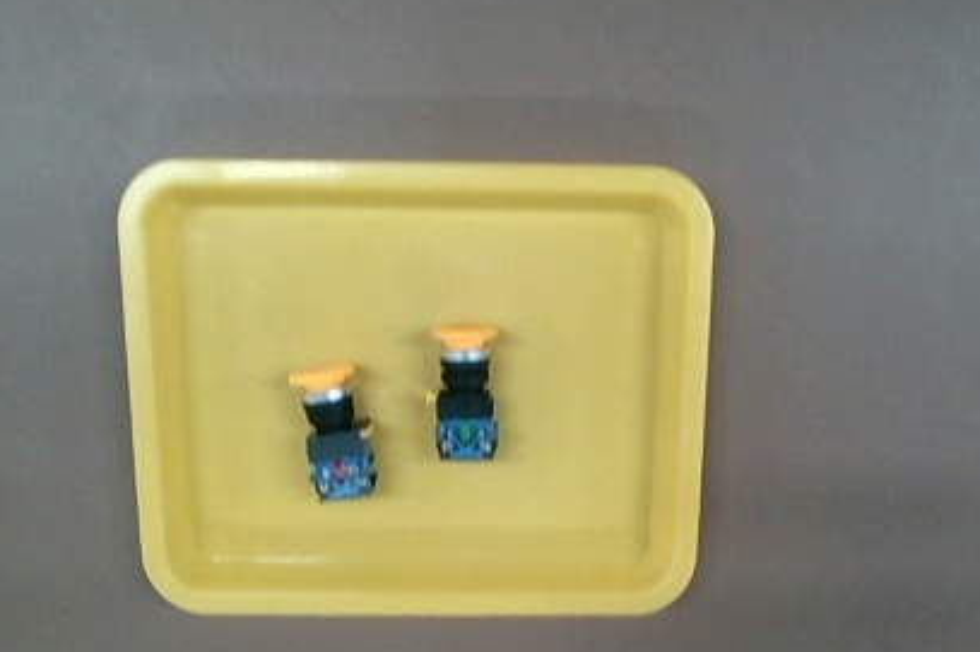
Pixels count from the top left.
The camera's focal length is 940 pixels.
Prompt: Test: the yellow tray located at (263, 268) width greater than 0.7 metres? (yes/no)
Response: No

